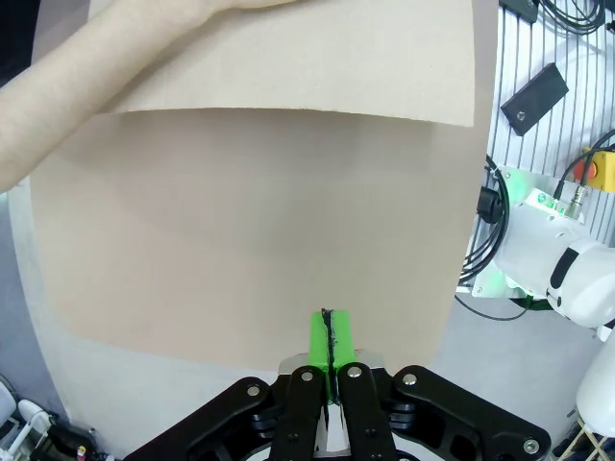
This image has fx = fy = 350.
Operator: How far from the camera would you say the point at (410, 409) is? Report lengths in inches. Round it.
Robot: 4 inches
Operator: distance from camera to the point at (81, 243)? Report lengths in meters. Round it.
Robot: 0.40 meters
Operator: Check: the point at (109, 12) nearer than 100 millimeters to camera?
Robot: No
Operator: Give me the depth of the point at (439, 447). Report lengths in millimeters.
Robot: 90 millimeters
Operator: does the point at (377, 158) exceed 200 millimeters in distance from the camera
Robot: Yes
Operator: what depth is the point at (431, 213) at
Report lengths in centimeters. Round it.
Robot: 39 centimeters
